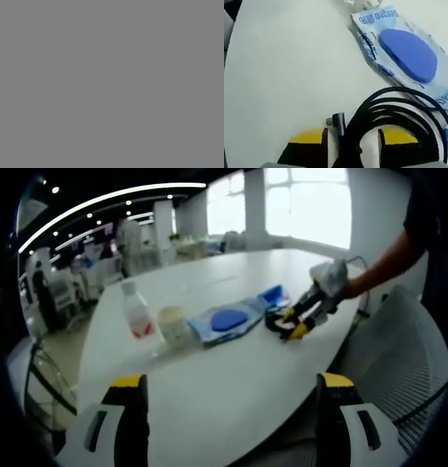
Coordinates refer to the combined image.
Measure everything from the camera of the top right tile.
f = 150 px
Query: how far away is the packet at (408, 56) from the camera in this shot
A rough figure will do. Answer in a sentence.
Result: I'd say 20 cm.
Query: From where this photo was taken, how far away is pixel (371, 143)? A rough figure will do. Tell me briefly.
Result: About 14 cm.
Query: pixel (362, 6) vs pixel (422, 106), which is further away
Answer in a sentence.
Result: Pixel (362, 6) is the more distant one.
